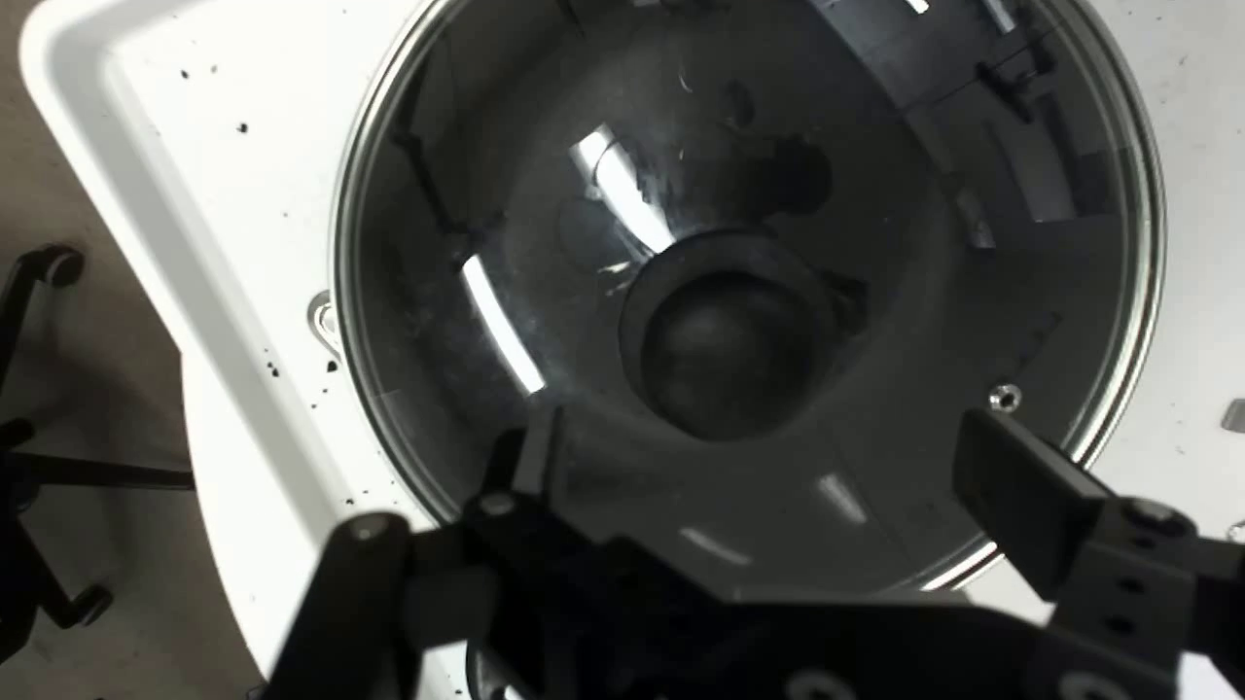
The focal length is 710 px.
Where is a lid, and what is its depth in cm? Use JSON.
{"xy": [715, 188], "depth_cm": 31.6}
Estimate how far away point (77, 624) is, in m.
1.495
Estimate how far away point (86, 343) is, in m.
1.290
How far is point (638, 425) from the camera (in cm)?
33.6
